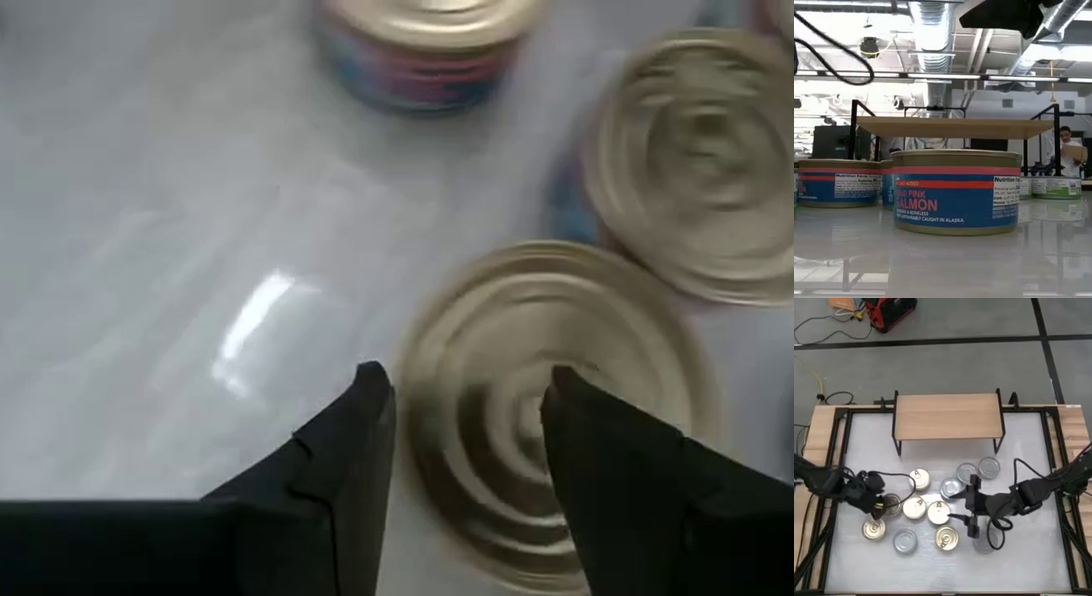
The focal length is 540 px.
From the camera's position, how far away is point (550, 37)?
21.3 centimetres

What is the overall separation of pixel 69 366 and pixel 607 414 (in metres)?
0.16

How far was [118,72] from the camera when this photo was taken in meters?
0.19

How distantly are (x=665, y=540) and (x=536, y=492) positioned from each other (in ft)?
0.23

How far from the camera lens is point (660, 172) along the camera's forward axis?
0.15m

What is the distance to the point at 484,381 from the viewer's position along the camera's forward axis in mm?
135

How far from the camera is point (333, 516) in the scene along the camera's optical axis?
0.194 ft

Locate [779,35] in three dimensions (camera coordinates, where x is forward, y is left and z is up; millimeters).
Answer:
(172, -127, 87)

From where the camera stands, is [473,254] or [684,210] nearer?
[684,210]

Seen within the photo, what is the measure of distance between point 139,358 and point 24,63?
112 mm

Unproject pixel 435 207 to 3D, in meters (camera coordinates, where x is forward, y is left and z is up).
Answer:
(0.193, -0.014, 0.032)

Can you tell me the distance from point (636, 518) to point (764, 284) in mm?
119

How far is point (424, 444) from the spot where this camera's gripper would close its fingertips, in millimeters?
27

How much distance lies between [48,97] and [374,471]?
0.601 ft

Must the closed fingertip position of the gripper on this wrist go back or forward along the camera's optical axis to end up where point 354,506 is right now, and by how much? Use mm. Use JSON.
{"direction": "back", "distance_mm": 40}

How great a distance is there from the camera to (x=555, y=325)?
13.9 centimetres

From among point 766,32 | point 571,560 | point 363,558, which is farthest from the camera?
point 766,32

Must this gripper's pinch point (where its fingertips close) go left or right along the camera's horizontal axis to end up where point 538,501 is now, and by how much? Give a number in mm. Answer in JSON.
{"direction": "right", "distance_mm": 21}

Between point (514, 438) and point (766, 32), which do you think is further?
point (766, 32)

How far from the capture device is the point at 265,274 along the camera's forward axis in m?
0.18

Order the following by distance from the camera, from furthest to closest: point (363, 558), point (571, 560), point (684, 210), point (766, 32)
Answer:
point (766, 32), point (684, 210), point (571, 560), point (363, 558)

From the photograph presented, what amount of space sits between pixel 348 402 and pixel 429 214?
4.52 inches

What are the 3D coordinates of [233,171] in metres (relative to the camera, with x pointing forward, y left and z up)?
(0.188, 0.056, 0.044)

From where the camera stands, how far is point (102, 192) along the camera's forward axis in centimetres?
18.1

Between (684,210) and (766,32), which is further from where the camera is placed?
(766,32)

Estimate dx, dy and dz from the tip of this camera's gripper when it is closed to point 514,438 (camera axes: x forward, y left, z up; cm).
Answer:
(2.4, -1.5, -1.5)

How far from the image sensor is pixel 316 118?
0.20 meters
